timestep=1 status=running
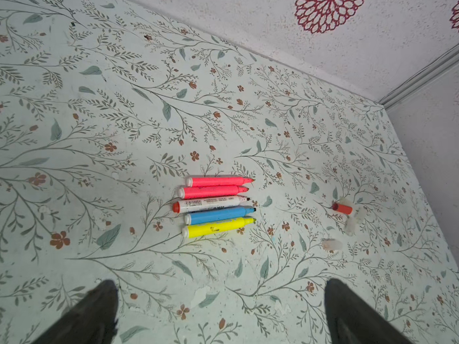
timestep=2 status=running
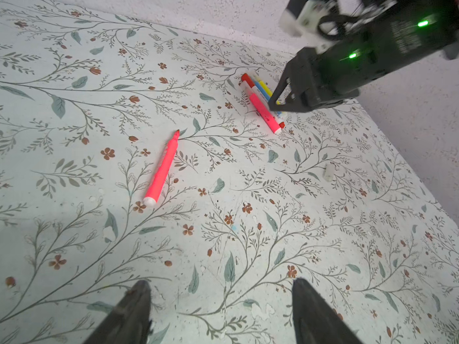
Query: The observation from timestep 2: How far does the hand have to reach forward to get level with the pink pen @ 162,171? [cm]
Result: Approx. 18.7cm.
